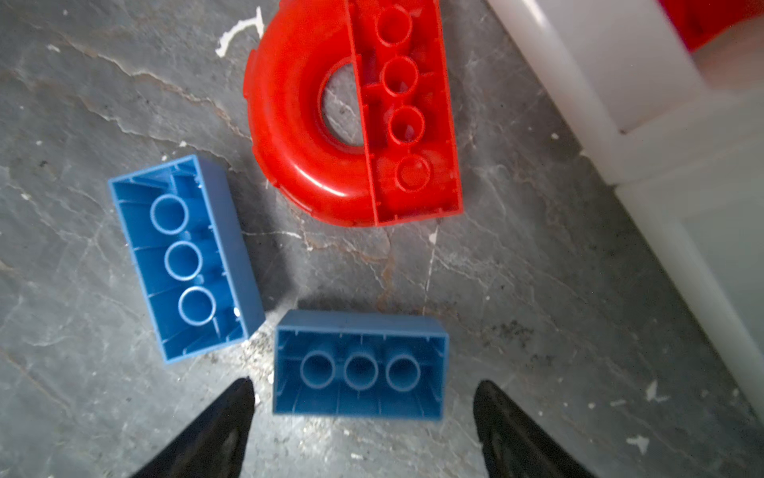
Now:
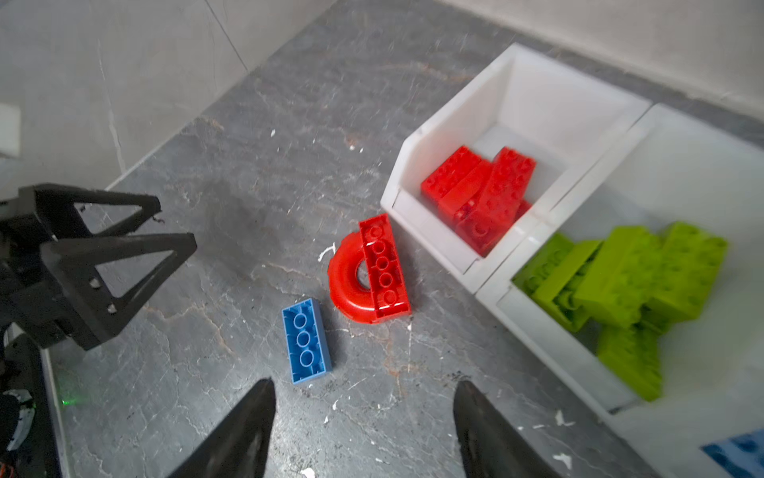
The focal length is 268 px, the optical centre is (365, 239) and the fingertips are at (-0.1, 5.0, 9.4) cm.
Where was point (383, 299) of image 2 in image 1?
[394, 176]
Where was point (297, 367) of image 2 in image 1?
[174, 327]
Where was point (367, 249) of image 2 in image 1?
[361, 30]
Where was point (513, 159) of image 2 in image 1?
out of view
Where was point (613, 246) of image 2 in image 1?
out of view
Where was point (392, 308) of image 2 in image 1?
[417, 200]
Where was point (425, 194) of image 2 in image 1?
out of view
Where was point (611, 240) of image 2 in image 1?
out of view
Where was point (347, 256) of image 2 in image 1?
[298, 51]
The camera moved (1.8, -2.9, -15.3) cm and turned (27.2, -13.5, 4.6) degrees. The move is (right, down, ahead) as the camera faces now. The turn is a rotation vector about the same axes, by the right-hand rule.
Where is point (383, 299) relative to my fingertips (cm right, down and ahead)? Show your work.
In image 1: (394, 176)
Lens distortion: small
Without the rotation = (394, 176) rotated by (-27.2, 13.5, -4.6) degrees = (462, 301)
Disparity in x = 462 − 383 = 79 px
Pixels from centre = 462 − 365 = 97 px
Depth = (focal length × move right − pixels from centre × move ahead) / disparity = (268 × 1.8 − 97 × (-15.3)) / 79 = (482.4 − (-1484.1)) / 79 = 1966.5 / 79 = 24.9 cm
Right of the camera ≈ 1.6 cm
Down from the camera ≈ 5.2 cm
From the fingertips = (right, down, depth) − fingertips = (1.6, 5.2, 24.9) − (-0.1, 5.0, 9.4) = (1.7, 0.2, 15.5) cm
Between the fingers? no
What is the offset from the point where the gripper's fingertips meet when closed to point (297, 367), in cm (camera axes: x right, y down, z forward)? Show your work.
In image 1: (174, 327)
Lens distortion: small
Without the rotation = (174, 327) rotated by (-27.2, 13.5, -4.6) degrees = (227, 498)
Disparity in y = 498 − 367 = 131 px
Pixels from centre = 498 − 239 = 259 px
Depth = (focal length × move down − pixels from centre × move ahead) / disparity = (268 × (-2.9) − 259 × (-15.3)) / 131 = (-777.2 − (-3962.7)) / 131 = 3185.5 / 131 = 24.3 cm
Right of the camera ≈ -6.2 cm
Down from the camera ≈ 10.9 cm
From the fingertips = (right, down, depth) − fingertips = (-6.2, 10.9, 24.3) − (-0.1, 5.0, 9.4) = (-6.1, 5.9, 14.9) cm
Between the fingers? no
